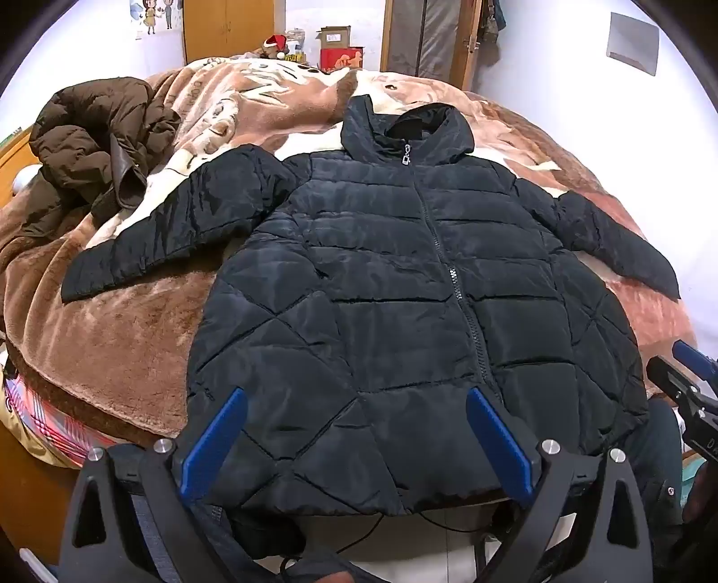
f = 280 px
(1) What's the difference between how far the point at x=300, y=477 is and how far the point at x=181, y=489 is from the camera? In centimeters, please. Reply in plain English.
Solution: Along the optical axis, the point at x=300, y=477 lies beyond the point at x=181, y=489 by 10 cm.
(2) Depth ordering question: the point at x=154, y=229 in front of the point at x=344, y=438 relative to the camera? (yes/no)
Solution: no
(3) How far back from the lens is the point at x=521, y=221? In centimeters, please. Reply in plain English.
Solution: The picture puts the point at x=521, y=221 at a depth of 36 cm.
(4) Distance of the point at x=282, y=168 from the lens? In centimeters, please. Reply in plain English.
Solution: From where the picture was taken, the point at x=282, y=168 is about 35 cm away.
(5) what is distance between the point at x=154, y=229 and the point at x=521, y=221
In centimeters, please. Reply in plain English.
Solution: The estimated distance from the point at x=521, y=221 to the point at x=154, y=229 is 57 cm.
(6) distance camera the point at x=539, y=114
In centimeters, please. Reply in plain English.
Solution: The distance between the lens and the point at x=539, y=114 is 126 cm.
